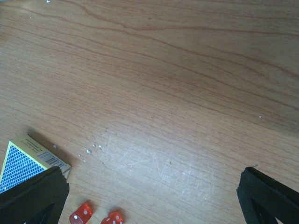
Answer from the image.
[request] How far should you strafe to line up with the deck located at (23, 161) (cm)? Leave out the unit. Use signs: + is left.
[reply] +13.0
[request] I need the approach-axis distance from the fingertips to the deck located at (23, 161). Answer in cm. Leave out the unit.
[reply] 6.9
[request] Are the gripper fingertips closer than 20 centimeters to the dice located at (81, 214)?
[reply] yes
